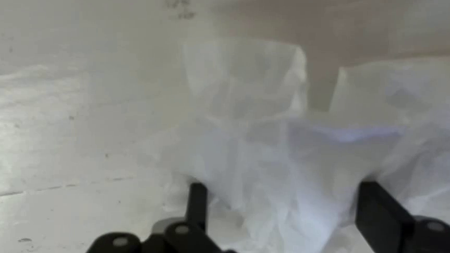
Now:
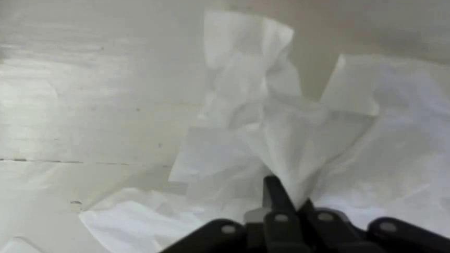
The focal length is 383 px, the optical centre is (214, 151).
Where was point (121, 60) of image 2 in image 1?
[40, 62]
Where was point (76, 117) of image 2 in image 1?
[1, 139]
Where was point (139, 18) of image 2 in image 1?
[50, 6]
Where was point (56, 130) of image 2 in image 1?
out of view
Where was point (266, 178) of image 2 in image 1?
moved
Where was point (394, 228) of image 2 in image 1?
on the gripper
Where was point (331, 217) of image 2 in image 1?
on the gripper
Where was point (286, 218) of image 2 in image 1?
on the gripper
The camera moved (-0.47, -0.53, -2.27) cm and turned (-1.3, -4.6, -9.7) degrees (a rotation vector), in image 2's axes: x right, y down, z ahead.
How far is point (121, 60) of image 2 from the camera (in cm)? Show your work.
Same point in image 1: (40, 62)
Lens distortion: small
Corrected for the turn = (40, 62) rotated by (1.3, 4.6, 9.7) degrees = (92, 31)
Shift in x = 92 - 121 = -29 px
Pixels from centre = 92 - 214 = -122 px
Depth = (focal length × move right - pixels from centre × move ahead) / shift = (383 × (-0.47) - (-122) × (-2.27)) / (-29) = (-180.01 - 276.94) / (-29) = -456.95 / (-29) = 15.8 cm
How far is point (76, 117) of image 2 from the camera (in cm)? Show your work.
Same point in image 1: (1, 139)
Lens distortion: small
Corrected for the turn = (1, 139) rotated by (1.3, 4.6, 9.7) degrees = (45, 99)
Shift in x = 45 - 76 = -31 px
Pixels from centre = 45 - 214 = -169 px
Depth = (focal length × move right - pixels from centre × move ahead) / shift = (383 × (-0.47) - (-169) × (-2.27)) / (-31) = (-180.01 - 383.63) / (-31) = -563.64 / (-31) = 18.2 cm
